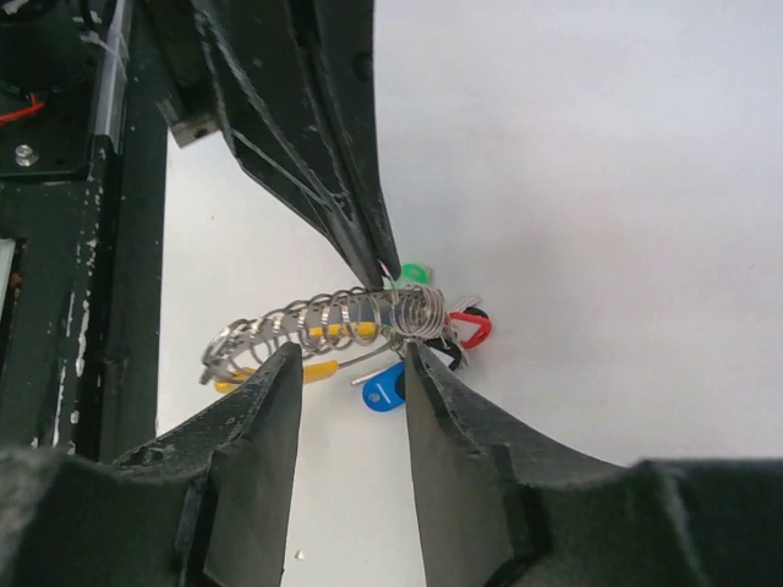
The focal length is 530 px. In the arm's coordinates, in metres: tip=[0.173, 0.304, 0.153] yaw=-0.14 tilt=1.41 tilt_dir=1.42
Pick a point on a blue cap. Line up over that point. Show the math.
Blue cap: at (382, 390)
Where the gripper would land: (335, 465)
Error right in the image ≈ 0.025 m
Error up in the image ≈ 0.037 m
Image right, in the arm's axes = (cos(yaw), sin(yaw)) = (cos(-0.14), sin(-0.14)) = (0.990, -0.140)
Image up, in the arm's axes = (-sin(yaw), cos(yaw)) = (0.140, 0.990)
Move = error right · image right + error up · image up = 0.025 · (0.990, -0.140) + 0.037 · (0.140, 0.990) = (0.030, 0.033) m
Goal = tip + move = (0.173, 0.304) + (0.030, 0.033) = (0.203, 0.337) m
Distance to move = √(0.030² + 0.033²) = 0.045 m
Lined up already (within 0.02 m)? 0.045 ≥ 0.02, so no
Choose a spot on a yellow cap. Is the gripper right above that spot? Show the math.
Yellow cap: at (324, 371)
Where the gripper would land: (335, 465)
Error right in the image ≈ -0.007 m
Error up in the image ≈ 0.051 m
Image right, in the arm's axes = (cos(yaw), sin(yaw)) = (cos(-0.14), sin(-0.14)) = (0.990, -0.140)
Image up, in the arm's axes = (-sin(yaw), cos(yaw)) = (0.140, 0.990)
Move = error right · image right + error up · image up = -0.007 · (0.990, -0.140) + 0.051 · (0.140, 0.990) = (0.000, 0.051) m
Goal = tip + move = (0.173, 0.304) + (0.000, 0.051) = (0.173, 0.355) m
Distance to move = √(0.000² + 0.051²) = 0.051 m
Lined up (within 0.02 m)? 0.051 ≥ 0.02, so no
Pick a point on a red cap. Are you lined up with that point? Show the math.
Red cap: at (472, 328)
Where the gripper would land: (335, 465)
Error right in the image ≈ 0.083 m
Error up in the image ≈ 0.082 m
Image right, in the arm's axes = (cos(yaw), sin(yaw)) = (cos(-0.14), sin(-0.14)) = (0.990, -0.140)
Image up, in the arm's axes = (-sin(yaw), cos(yaw)) = (0.140, 0.990)
Move = error right · image right + error up · image up = 0.083 · (0.990, -0.140) + 0.082 · (0.140, 0.990) = (0.094, 0.070) m
Goal = tip + move = (0.173, 0.304) + (0.094, 0.070) = (0.267, 0.374) m
Distance to move = √(0.094² + 0.070²) = 0.117 m
Lined up (within 0.02 m)? 0.117 ≥ 0.02, so no
